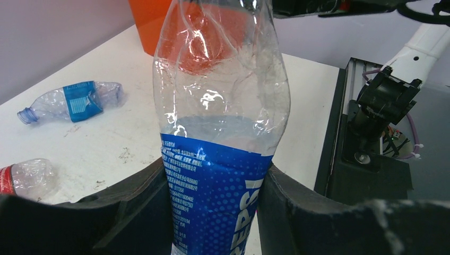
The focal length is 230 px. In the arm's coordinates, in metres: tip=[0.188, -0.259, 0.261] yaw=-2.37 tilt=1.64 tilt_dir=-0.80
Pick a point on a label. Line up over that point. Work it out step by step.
Label: at (214, 172)
Spot straight below the gripper: (215, 156)
Error right in the image ≈ 0.000 m
Error up in the image ≈ -0.037 m
Image right, in the arm's axes = (cos(yaw), sin(yaw)) = (cos(-2.37), sin(-2.37)) = (-0.717, -0.697)
Image up, in the arm's axes = (-sin(yaw), cos(yaw)) = (0.697, -0.717)
Move = error right × image right + error up × image up = 0.000 × (-0.717, -0.697) + (-0.037) × (0.697, -0.717) = (-0.026, 0.027) m
Target = tip + move = (0.188, -0.259) + (-0.026, 0.027) = (0.162, -0.232) m
Distance to move = √((-0.026)² + 0.027²) = 0.037 m
Lined up to begin with (within 0.02 m)? 0.037 ≥ 0.02, so no
